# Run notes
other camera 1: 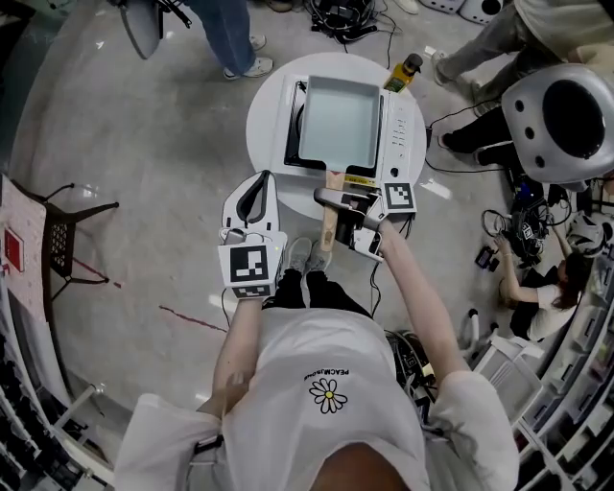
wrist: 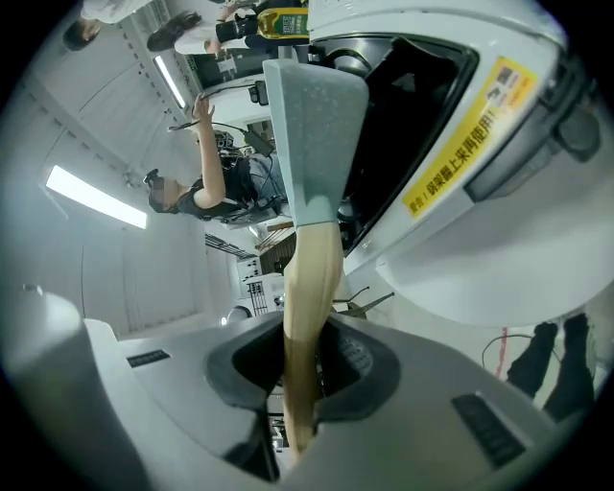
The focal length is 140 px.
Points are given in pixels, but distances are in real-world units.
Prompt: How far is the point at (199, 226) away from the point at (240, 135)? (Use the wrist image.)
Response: 1.95 meters.

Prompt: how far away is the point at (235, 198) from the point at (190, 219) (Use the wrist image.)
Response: 2.62 meters.

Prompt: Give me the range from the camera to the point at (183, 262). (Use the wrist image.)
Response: 2.03 meters.

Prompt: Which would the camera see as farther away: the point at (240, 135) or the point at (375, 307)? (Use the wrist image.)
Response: The point at (240, 135).

